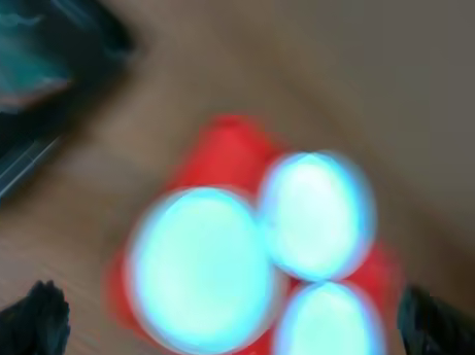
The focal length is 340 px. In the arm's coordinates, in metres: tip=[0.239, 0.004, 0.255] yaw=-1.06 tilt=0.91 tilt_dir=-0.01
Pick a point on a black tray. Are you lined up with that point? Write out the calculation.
Black tray: at (5, 176)
Going straight down, the gripper lands at: (73, 291)
Gap right in the image ~ -0.071 m
Gap up in the image ~ 0.095 m
Image right, in the arm's axes = (cos(yaw), sin(yaw)) = (cos(-1.06), sin(-1.06)) = (0.489, -0.872)
Image up, in the arm's axes = (-sin(yaw), cos(yaw)) = (0.872, 0.489)
Move = gap right * image right + gap up * image up = -0.071 * (0.489, -0.872) + 0.095 * (0.872, 0.489) = (0.048, 0.108) m
New position = tip + move = (0.239, 0.004) + (0.048, 0.108) = (0.287, 0.112) m
Length of the move = sqrt(0.048**2 + 0.108**2) = 0.118 m
Lined up (within 0.02 m)? 0.118 >= 0.02, so no
